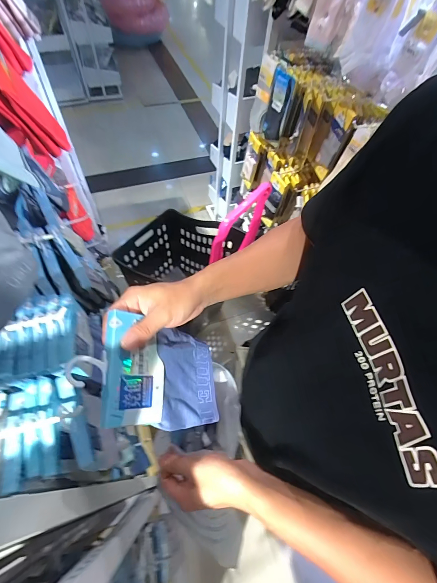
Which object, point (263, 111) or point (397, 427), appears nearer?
point (397, 427)

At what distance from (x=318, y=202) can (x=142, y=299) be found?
0.273m

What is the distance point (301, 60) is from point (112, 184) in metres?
1.665

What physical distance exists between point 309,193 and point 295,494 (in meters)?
1.058

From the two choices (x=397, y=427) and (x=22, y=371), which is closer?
(x=397, y=427)

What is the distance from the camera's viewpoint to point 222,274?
16.07 inches

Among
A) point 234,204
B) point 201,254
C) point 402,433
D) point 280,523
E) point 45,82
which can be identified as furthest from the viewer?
point 234,204

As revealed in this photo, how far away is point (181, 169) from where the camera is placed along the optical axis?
251.5cm

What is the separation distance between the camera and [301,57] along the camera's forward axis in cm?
108.4

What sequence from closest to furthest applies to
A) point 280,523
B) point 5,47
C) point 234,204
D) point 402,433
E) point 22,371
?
1. point 402,433
2. point 280,523
3. point 22,371
4. point 5,47
5. point 234,204

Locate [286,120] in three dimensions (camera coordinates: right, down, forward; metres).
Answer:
(0.264, -0.665, 1.143)

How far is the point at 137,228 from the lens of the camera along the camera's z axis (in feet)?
7.506

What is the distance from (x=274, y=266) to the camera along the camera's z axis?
0.441 meters

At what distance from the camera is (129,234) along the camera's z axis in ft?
7.341

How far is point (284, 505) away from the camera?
0.333 m

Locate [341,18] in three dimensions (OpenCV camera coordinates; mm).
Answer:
(303, -671, 720)

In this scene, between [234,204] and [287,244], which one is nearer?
[287,244]

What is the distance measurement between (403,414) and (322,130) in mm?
1119

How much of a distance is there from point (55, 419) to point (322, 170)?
1.127m

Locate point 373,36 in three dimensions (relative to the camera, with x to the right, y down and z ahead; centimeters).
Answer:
(36.3, -59.7, 68.7)

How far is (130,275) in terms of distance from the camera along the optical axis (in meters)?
1.409

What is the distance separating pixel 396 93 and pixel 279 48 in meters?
0.629

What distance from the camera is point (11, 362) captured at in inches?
15.97
